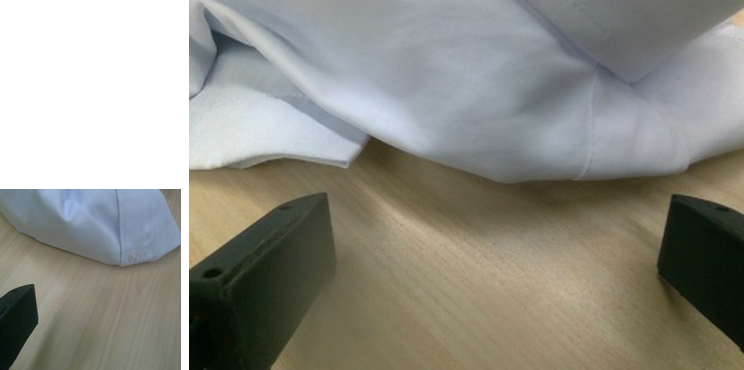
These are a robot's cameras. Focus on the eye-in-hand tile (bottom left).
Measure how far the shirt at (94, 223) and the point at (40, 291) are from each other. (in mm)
Somewhere around 76 millimeters.
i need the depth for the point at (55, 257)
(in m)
Close to 0.168 meters.
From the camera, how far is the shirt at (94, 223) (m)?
Its depth is about 0.131 meters.
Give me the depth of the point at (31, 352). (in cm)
12.7 centimeters.
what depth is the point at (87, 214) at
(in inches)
5.0 inches from the camera.
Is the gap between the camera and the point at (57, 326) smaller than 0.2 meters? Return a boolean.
True
